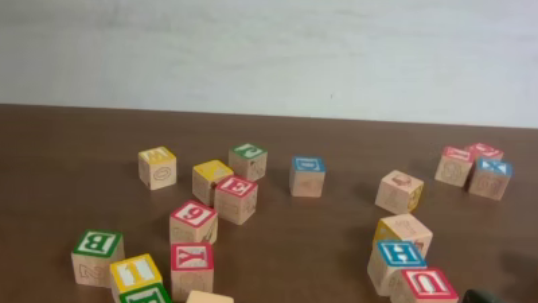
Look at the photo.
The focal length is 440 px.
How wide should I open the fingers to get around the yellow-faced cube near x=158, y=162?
37 mm.
